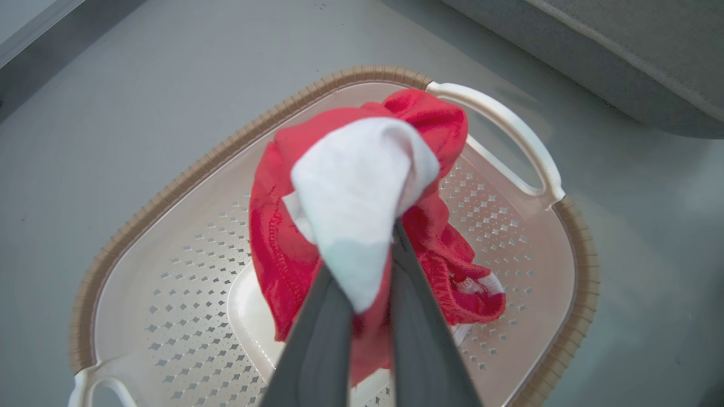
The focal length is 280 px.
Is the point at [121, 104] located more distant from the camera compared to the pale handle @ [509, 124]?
yes

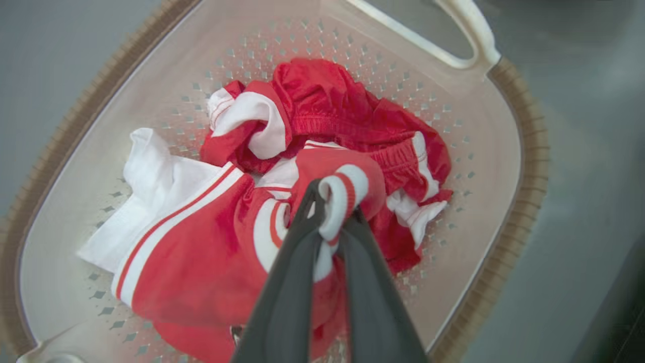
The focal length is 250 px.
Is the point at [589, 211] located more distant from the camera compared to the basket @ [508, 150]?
yes

